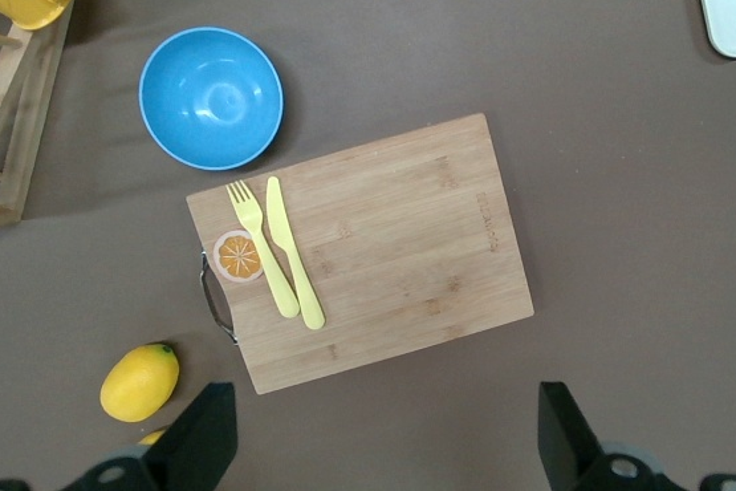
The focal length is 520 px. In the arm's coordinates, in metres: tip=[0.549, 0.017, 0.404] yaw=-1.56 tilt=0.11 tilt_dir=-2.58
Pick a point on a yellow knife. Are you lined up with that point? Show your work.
Yellow knife: pixel (276, 212)
Going straight down, the gripper lands at: (390, 192)
Error right in the image ~ -0.121 m
Error up in the image ~ -0.018 m
Image right, in the arm's axes = (cos(yaw), sin(yaw)) = (cos(-1.56), sin(-1.56)) = (0.011, -1.000)
Image up, in the arm's axes = (-sin(yaw), cos(yaw)) = (1.000, 0.011)
Move = error right * image right + error up * image up = -0.121 * (0.011, -1.000) + (-0.018) * (1.000, 0.011) = (-0.019, 0.121) m
Goal = tip + move = (0.549, 0.017) + (-0.019, 0.121) = (0.530, 0.138) m
Distance to move = sqrt((-0.019)**2 + 0.121**2) = 0.122 m
Lined up (within 0.02 m)? 0.122 >= 0.02, so no
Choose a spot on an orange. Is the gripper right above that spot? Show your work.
Orange: pixel (235, 254)
Going straight down, the gripper lands at: (390, 192)
Error right in the image ~ -0.168 m
Error up in the image ~ -0.060 m
Image right, in the arm's axes = (cos(yaw), sin(yaw)) = (cos(-1.56), sin(-1.56)) = (0.011, -1.000)
Image up, in the arm's axes = (-sin(yaw), cos(yaw)) = (1.000, 0.011)
Move = error right * image right + error up * image up = -0.168 * (0.011, -1.000) + (-0.060) * (1.000, 0.011) = (-0.062, 0.167) m
Goal = tip + move = (0.549, 0.017) + (-0.062, 0.167) = (0.487, 0.184) m
Distance to move = sqrt((-0.062)**2 + 0.167**2) = 0.178 m
Lined up (within 0.02 m)? 0.178 >= 0.02, so no
